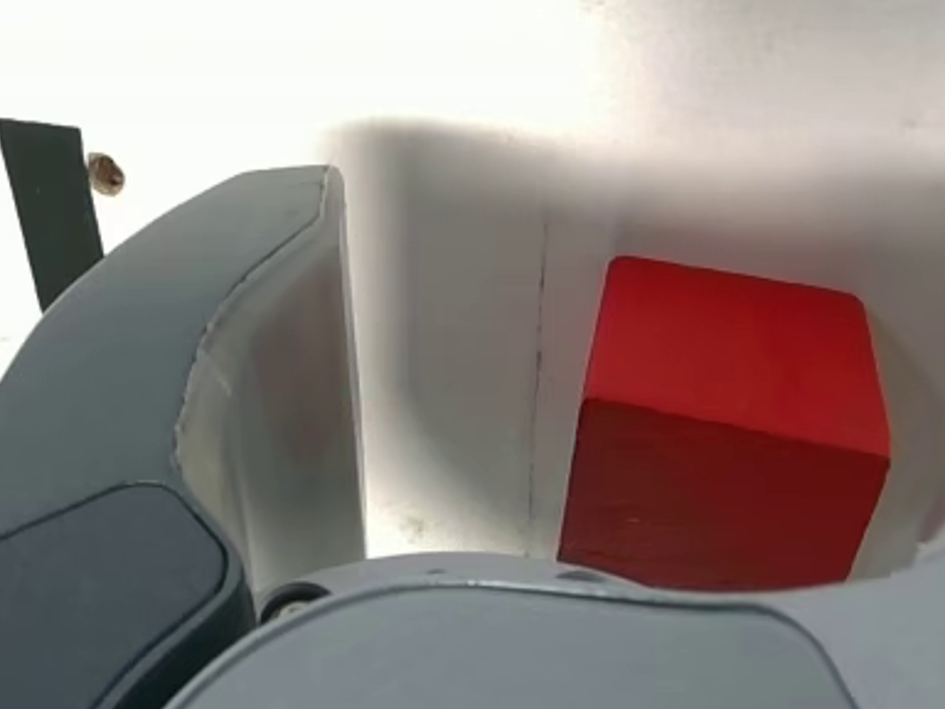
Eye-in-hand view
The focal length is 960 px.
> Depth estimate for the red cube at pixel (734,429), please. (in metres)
0.125
